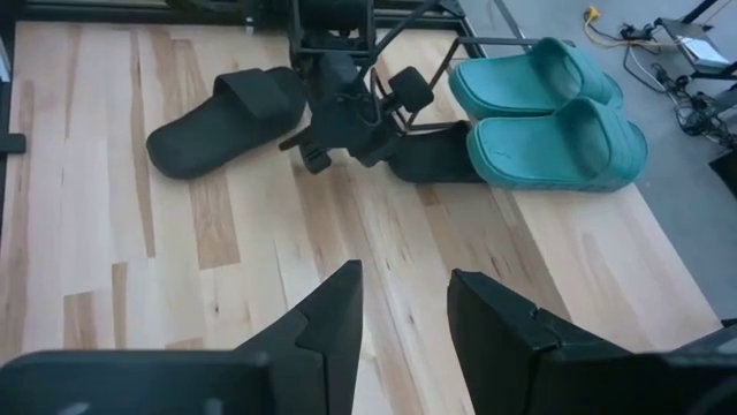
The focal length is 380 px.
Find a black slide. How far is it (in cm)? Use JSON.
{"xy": [251, 111], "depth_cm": 47.8}
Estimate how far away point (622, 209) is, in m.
0.458
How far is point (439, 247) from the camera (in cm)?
53.8
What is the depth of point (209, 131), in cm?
48.1
